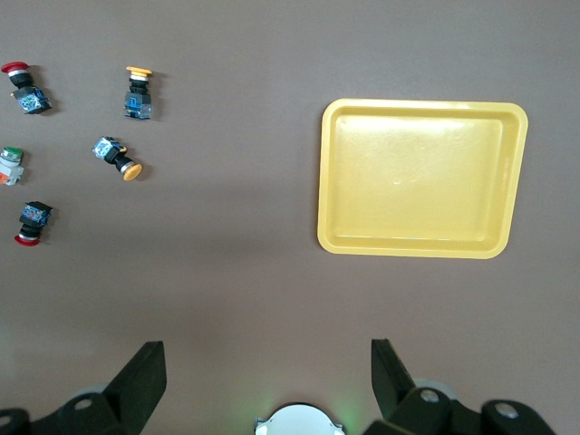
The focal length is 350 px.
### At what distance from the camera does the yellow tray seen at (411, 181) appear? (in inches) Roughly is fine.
Depth: 24 in.

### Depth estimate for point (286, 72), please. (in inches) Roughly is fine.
Approximately 23 in.

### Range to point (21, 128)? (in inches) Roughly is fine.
It's about 25 in away.

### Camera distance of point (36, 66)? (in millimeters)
The depth is 599 mm.

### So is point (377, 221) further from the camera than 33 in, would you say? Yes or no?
no

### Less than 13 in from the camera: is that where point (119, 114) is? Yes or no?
no

